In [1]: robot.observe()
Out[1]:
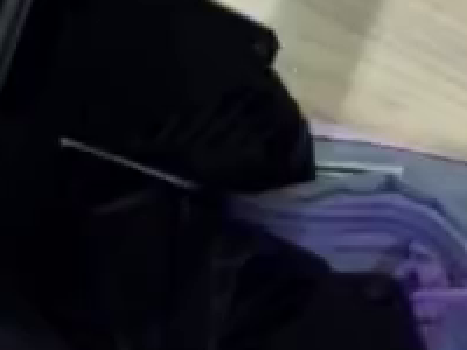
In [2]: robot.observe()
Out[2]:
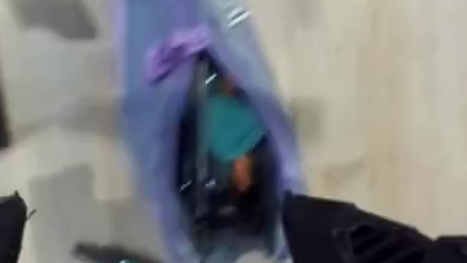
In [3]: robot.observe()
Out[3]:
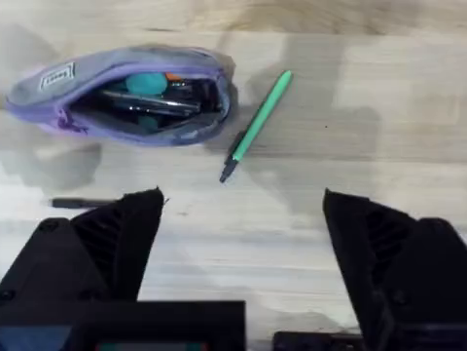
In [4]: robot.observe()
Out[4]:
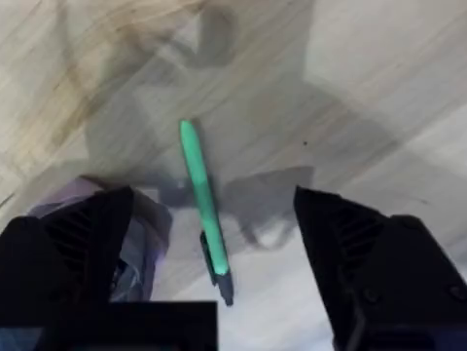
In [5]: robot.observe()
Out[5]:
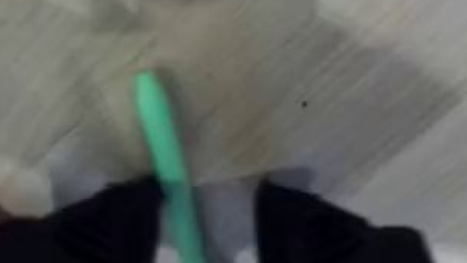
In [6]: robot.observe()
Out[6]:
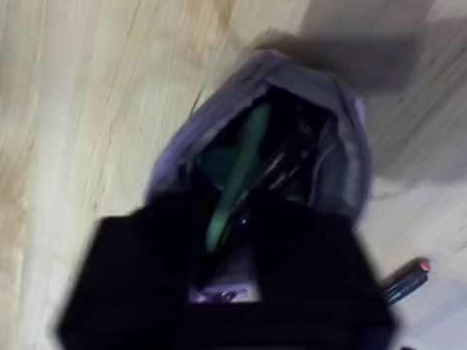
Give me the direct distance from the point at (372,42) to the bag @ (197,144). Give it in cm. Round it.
About 12 centimetres

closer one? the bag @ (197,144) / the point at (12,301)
The bag @ (197,144)

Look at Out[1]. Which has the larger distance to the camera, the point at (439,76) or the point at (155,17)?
The point at (439,76)

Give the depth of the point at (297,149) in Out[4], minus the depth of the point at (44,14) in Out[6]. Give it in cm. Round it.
-5 centimetres

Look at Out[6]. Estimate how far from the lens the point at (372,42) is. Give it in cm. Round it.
About 20 centimetres

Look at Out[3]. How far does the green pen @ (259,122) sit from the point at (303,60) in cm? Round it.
About 8 centimetres

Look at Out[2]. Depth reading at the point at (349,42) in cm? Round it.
About 40 centimetres

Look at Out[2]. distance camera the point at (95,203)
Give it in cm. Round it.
About 38 centimetres

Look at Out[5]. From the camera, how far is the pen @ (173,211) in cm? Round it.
About 20 centimetres

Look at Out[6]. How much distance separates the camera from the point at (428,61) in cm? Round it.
About 20 centimetres

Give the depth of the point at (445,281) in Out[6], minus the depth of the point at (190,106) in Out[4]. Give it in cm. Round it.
6 centimetres

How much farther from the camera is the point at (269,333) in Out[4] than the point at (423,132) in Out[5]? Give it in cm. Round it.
9 centimetres

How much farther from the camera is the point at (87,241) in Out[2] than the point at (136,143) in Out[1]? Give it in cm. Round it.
18 centimetres

